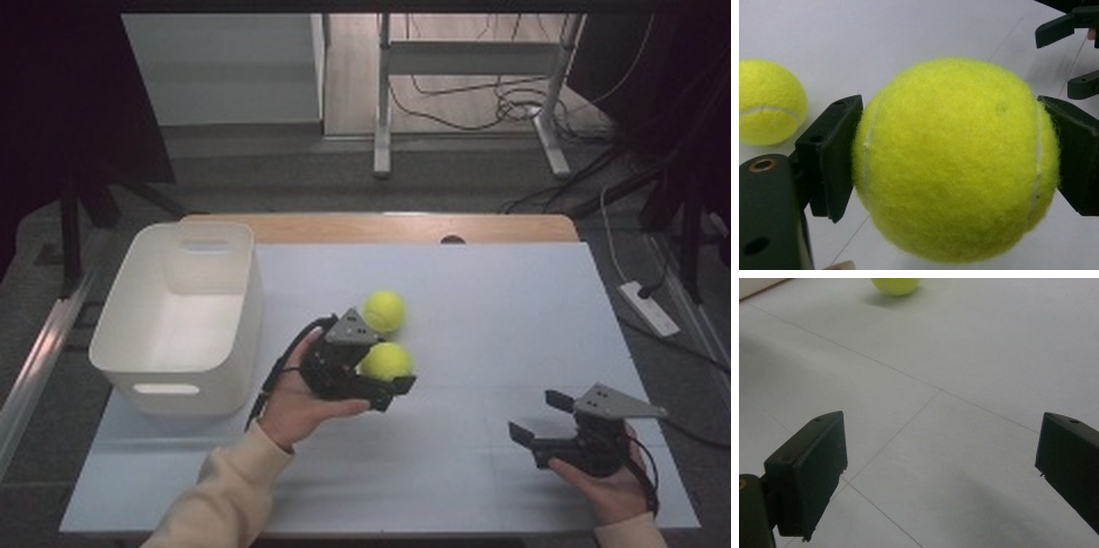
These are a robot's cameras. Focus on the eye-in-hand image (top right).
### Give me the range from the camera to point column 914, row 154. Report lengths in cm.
7.4 cm

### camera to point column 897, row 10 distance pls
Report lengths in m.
0.349 m

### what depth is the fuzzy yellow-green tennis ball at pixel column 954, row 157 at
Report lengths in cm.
7.1 cm

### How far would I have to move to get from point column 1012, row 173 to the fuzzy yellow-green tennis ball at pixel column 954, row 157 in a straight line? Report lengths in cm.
1.8 cm

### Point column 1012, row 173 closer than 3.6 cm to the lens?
nope

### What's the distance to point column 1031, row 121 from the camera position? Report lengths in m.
0.079 m

